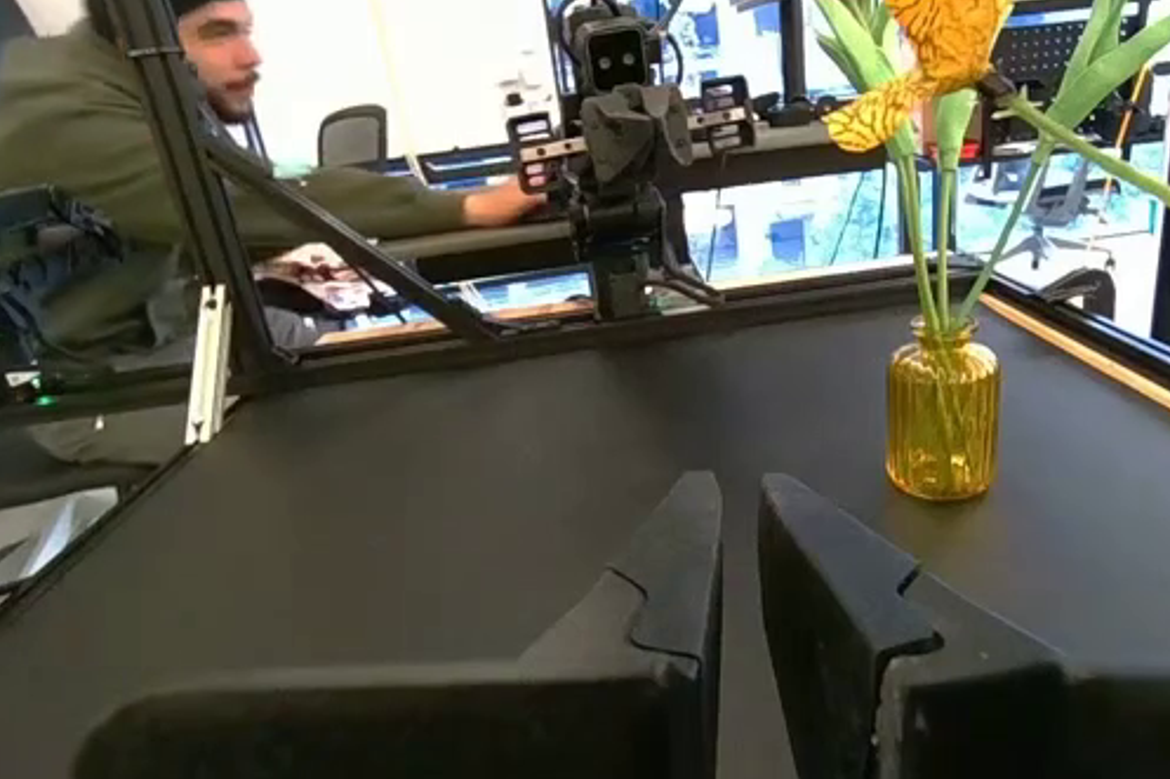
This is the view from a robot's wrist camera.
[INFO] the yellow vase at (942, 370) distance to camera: 40.0 centimetres
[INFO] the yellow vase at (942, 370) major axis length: 9.2 centimetres
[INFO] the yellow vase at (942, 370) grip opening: 5.7 centimetres
